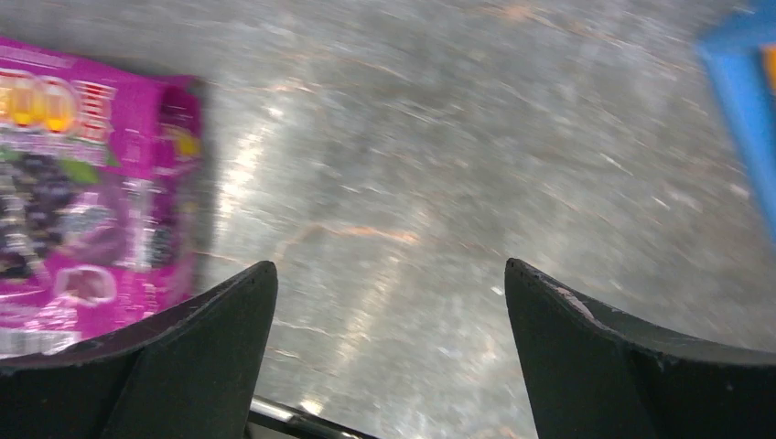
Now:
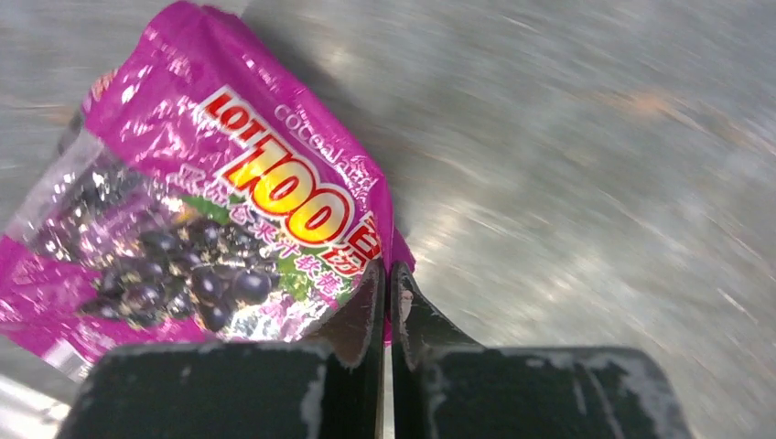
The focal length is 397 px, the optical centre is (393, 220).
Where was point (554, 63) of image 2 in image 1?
out of view
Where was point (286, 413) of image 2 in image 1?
on the gripper
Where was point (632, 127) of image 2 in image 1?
[508, 29]
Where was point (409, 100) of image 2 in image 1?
[345, 22]
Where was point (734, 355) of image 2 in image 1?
[626, 208]
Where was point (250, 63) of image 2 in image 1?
out of view
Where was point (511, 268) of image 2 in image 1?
[444, 151]
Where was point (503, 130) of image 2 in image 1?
[417, 39]
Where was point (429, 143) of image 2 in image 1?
[365, 54]
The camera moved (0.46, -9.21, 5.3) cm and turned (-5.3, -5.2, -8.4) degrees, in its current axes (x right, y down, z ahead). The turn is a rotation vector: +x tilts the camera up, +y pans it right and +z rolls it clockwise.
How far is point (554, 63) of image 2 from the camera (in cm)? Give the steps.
Match in image 1: out of view, so can't triangulate
Depth ≈ 17.6 cm
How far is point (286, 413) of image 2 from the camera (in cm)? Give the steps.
Match in image 1: it moves with the camera, so can't triangulate
Depth ≈ 3.0 cm
